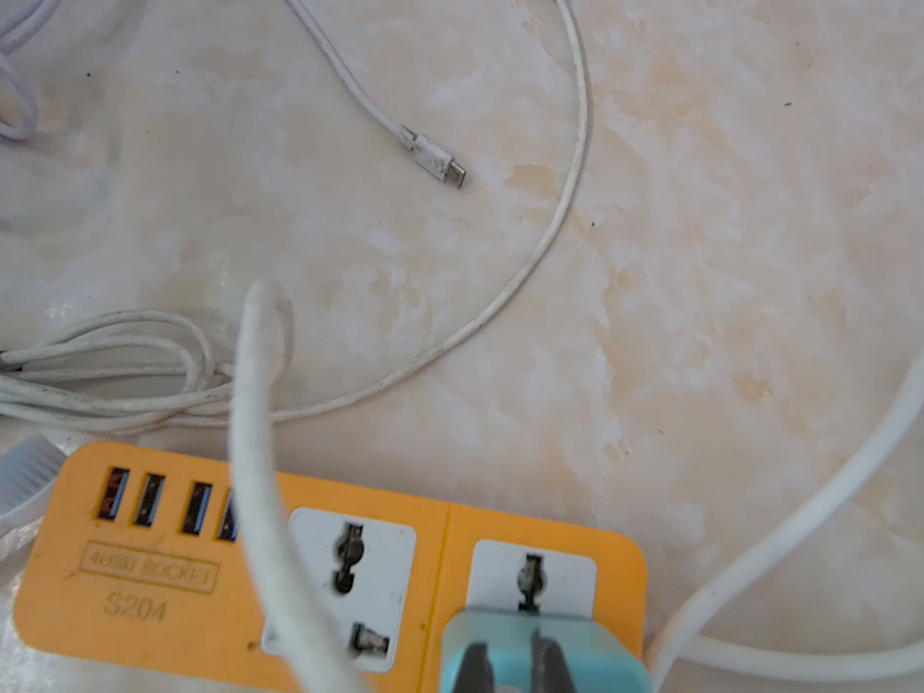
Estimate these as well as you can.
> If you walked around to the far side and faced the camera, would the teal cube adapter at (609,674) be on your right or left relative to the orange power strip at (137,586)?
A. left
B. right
A.
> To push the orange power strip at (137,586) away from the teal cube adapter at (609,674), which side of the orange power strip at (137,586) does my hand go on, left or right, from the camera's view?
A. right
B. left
A.
